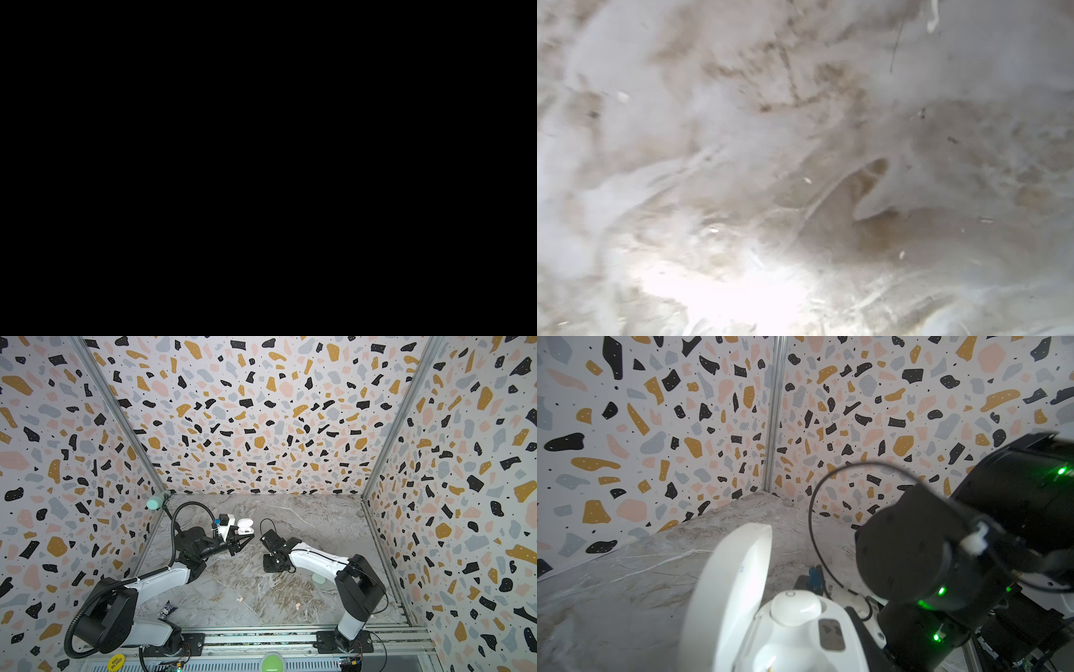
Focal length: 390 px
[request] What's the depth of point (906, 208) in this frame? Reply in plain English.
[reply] Roughly 14.0 cm.
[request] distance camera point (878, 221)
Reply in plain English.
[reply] 14.2 cm.
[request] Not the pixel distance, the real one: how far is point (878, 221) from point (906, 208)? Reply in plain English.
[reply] I'd say 1.0 cm.
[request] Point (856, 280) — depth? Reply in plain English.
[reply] That's 14.4 cm.
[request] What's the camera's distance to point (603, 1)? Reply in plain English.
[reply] About 14.0 cm from the camera.
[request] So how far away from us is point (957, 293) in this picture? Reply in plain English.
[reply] 14.2 cm.
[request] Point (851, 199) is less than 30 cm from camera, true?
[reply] Yes
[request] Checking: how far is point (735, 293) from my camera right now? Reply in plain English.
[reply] Close to 14.9 cm.
